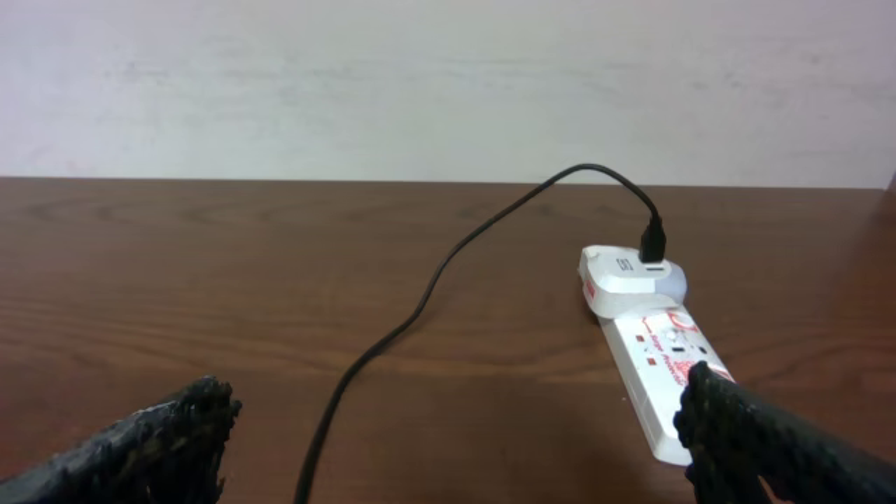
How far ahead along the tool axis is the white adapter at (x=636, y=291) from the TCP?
8.5 in.
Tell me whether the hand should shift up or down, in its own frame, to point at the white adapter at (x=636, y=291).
Down.
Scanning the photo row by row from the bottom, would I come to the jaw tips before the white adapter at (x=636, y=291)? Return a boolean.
True.
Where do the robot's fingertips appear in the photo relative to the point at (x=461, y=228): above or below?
Below.
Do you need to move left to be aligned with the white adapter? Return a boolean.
False
